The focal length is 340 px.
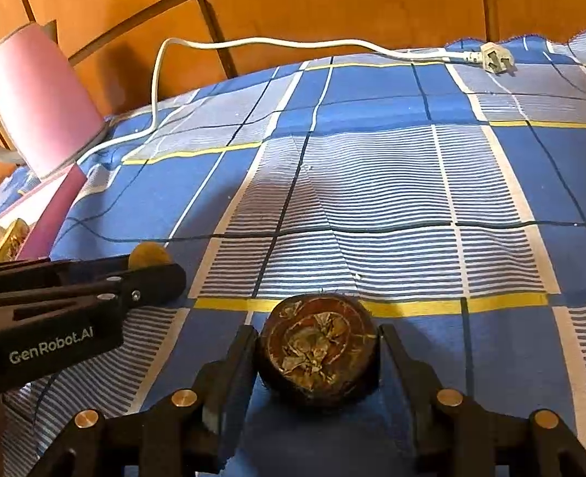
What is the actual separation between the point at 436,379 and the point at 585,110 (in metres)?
0.277

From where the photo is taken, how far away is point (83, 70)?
49.4 centimetres

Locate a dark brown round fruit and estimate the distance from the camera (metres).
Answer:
[319, 350], 0.100 metres

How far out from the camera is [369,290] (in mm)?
140

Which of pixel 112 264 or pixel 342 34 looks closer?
pixel 112 264

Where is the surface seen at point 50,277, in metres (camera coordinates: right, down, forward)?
(-0.134, 0.021, 0.150)

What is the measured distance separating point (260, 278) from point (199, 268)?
40mm

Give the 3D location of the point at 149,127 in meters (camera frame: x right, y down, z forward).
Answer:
(-0.189, -0.145, 0.398)

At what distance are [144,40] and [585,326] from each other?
617mm

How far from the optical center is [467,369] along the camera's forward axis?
0.101 m

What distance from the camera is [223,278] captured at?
17.2 cm

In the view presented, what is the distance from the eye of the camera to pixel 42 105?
0.349 meters

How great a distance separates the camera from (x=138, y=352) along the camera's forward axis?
0.146 meters

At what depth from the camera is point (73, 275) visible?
0.497ft

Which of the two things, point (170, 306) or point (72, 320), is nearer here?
point (72, 320)

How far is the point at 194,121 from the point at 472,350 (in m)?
0.355

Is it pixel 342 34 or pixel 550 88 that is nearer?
pixel 550 88

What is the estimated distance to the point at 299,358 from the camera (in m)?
0.099
